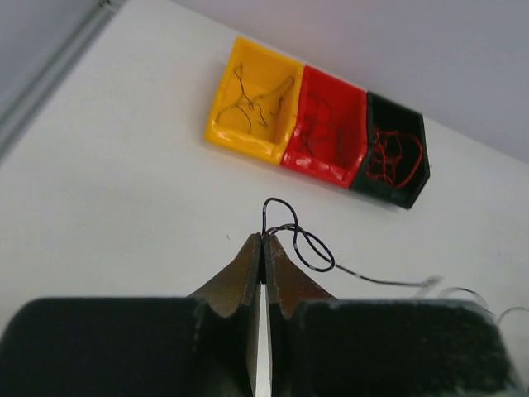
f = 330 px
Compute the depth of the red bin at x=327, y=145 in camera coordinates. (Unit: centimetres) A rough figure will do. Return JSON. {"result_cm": 58}
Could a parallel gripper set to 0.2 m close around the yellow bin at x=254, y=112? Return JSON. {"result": true}
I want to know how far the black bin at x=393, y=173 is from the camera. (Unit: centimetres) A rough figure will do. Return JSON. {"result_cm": 58}
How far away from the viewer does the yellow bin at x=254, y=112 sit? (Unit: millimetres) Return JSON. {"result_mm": 555}
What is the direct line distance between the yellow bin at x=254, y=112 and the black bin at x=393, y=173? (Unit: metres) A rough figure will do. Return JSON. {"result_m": 0.27}
